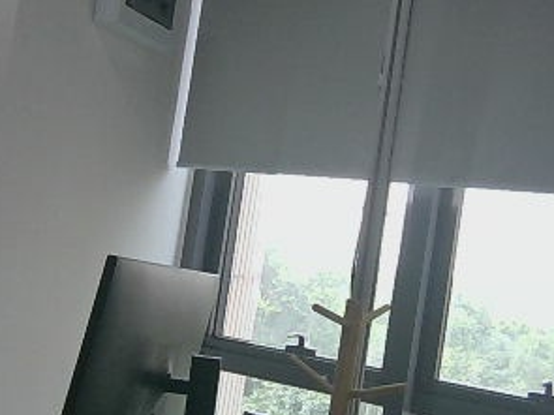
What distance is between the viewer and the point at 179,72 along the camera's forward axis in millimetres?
3135

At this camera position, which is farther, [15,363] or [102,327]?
[15,363]

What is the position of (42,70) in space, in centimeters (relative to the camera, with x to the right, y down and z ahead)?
(-67.5, -39.3, 251.4)

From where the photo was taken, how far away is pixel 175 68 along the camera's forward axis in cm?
310.9

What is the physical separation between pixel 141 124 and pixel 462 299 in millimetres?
1213

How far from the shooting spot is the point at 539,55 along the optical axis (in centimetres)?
260.4

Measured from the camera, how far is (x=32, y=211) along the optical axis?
2519mm

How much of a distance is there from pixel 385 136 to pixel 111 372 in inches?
25.75

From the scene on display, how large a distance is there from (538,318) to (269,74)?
1.200 meters

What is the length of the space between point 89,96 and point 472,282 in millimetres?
1353

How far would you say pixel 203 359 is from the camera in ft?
3.912

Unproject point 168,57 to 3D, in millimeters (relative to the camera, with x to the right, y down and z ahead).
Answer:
(-381, -524, 3069)

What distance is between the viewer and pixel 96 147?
276.1 centimetres

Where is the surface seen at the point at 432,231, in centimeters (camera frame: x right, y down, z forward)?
(51.0, 8.1, 287.1)

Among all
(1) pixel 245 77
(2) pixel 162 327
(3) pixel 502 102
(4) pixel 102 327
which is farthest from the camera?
(1) pixel 245 77

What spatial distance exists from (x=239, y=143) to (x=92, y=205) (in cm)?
57.5

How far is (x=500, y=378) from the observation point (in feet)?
9.034

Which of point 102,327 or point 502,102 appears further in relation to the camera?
point 502,102

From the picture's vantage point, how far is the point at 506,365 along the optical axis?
9.034 feet

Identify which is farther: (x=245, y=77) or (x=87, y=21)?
(x=245, y=77)

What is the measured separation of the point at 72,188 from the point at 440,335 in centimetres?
126.2

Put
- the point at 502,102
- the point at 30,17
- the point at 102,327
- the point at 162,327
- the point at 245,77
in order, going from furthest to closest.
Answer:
1. the point at 245,77
2. the point at 502,102
3. the point at 30,17
4. the point at 162,327
5. the point at 102,327

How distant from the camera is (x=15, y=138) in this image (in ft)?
8.002
